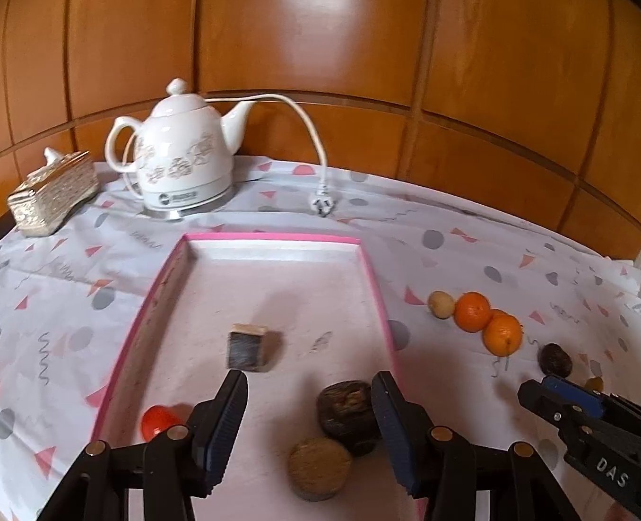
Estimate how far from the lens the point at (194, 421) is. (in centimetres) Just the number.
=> 7.5
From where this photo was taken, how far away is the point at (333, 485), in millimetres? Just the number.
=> 112
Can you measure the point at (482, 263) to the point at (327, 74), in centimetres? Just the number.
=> 37.5
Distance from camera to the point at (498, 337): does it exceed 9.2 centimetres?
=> Yes.
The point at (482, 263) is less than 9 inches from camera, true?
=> No.
